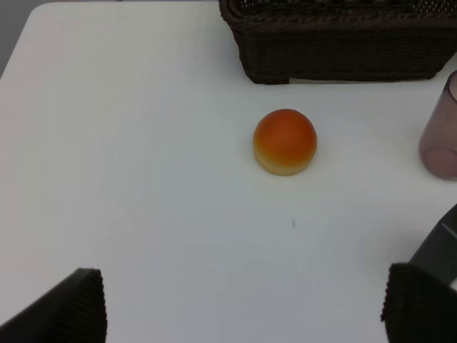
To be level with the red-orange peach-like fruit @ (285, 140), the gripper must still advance 30.0 centimetres.
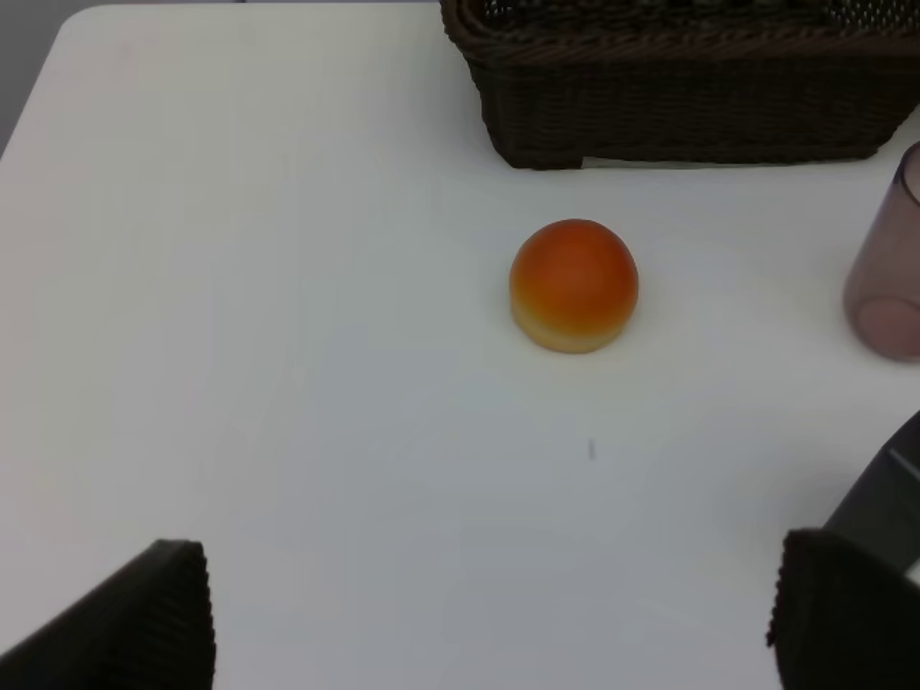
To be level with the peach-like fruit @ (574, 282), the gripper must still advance 30.0 centimetres.
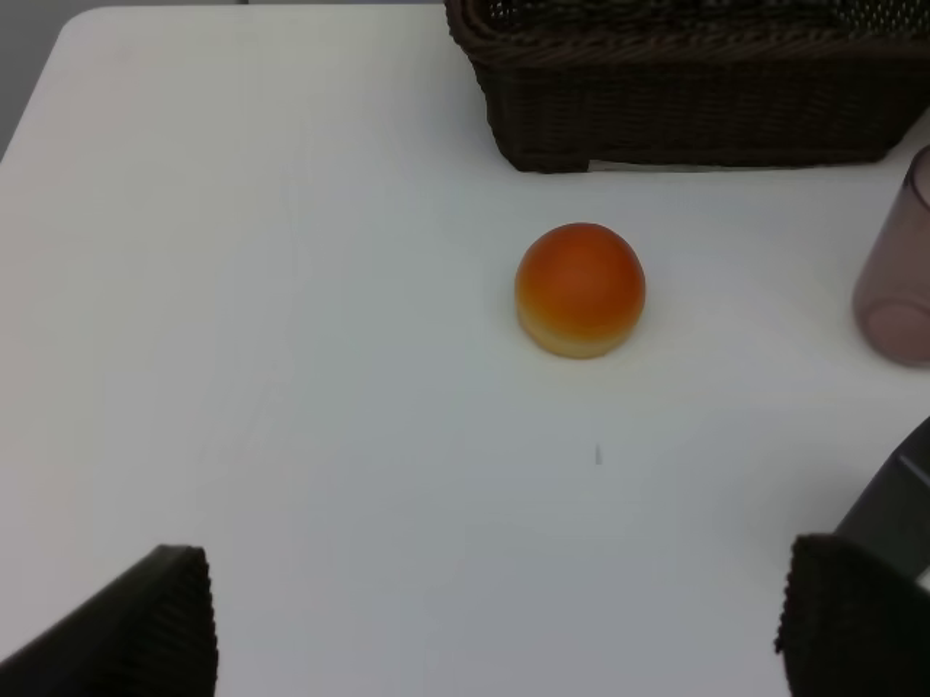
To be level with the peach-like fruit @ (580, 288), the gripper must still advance 30.0 centimetres.
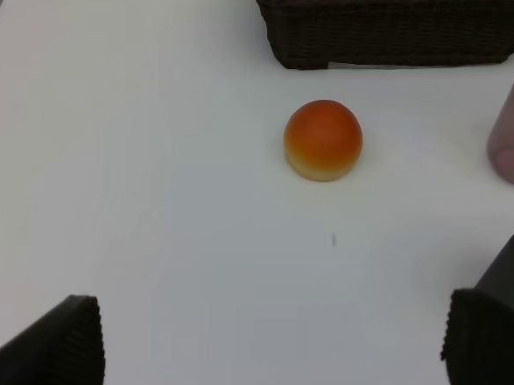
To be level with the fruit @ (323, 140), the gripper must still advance 30.0 centimetres.
